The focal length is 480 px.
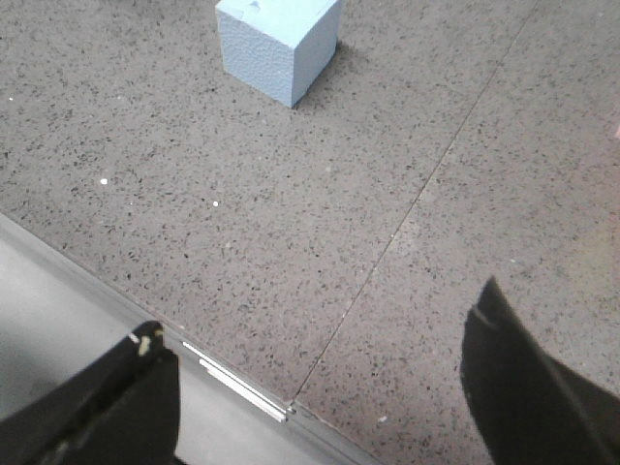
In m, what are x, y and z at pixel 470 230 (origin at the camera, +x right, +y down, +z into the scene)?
(0.108, 0.006, 0.318)

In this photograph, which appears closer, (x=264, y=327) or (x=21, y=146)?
(x=264, y=327)

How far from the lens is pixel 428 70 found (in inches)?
14.58

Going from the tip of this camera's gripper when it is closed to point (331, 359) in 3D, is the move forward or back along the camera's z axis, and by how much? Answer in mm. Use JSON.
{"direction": "forward", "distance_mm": 161}

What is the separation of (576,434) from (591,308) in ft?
0.90

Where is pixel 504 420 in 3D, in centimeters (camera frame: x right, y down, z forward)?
(3.9, 3.9, 9.4)

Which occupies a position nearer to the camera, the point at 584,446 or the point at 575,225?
the point at 584,446

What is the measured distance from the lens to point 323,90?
1.163 feet

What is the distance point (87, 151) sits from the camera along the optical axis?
0.32m

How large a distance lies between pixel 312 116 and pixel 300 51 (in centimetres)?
5.4

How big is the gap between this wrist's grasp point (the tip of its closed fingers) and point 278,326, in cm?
17.0

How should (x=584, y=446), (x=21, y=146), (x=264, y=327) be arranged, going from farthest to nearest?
(x=21, y=146) → (x=264, y=327) → (x=584, y=446)

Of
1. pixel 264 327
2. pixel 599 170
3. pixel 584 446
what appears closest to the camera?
pixel 584 446

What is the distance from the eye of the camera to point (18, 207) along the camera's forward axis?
301 mm

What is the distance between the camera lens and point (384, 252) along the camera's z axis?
1.008 feet

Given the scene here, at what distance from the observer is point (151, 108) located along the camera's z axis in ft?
1.10

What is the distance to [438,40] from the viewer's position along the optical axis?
15.10 inches

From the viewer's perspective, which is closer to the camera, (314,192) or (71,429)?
(71,429)

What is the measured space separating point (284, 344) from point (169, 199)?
0.12 meters

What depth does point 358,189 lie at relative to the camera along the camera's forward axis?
0.32 meters

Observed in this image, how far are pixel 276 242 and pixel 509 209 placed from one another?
160mm

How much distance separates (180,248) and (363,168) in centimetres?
13.4

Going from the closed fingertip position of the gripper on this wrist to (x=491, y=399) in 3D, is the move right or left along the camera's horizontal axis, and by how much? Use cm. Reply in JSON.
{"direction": "right", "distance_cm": 3.5}

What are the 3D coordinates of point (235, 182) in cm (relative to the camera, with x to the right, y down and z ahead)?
(-4.8, -2.6, 31.9)

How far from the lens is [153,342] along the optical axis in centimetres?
10.2

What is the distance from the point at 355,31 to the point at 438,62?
70 mm

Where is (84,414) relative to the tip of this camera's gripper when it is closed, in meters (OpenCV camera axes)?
(-0.038, -0.002, -0.041)
